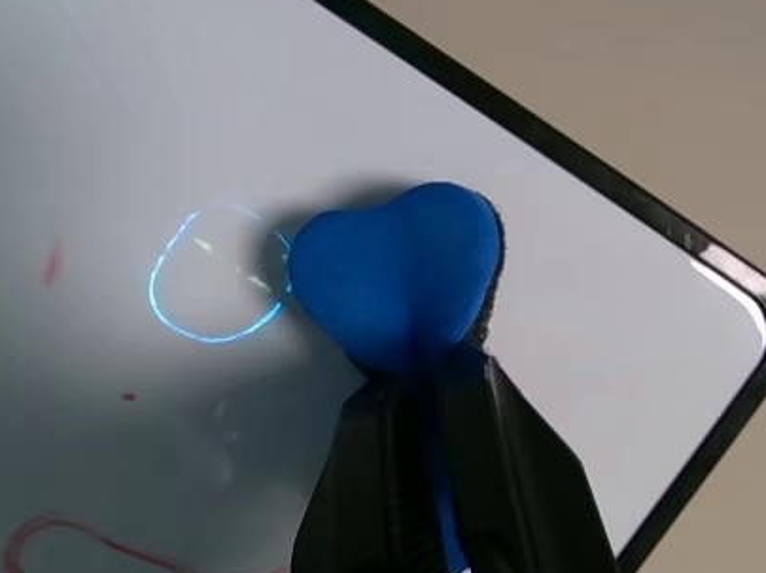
**Question:** What would the coordinates of the red stroke be in the camera's reference frame (x right, y down, z forward), in meters?
**Answer:** (-0.090, 0.053, 0.169)

**Question:** What is the 3D position of the blue eraser relative to the camera, given as x, y, z in meters with axes x right, y down, z forward?
**Answer:** (-0.002, -0.008, 0.134)

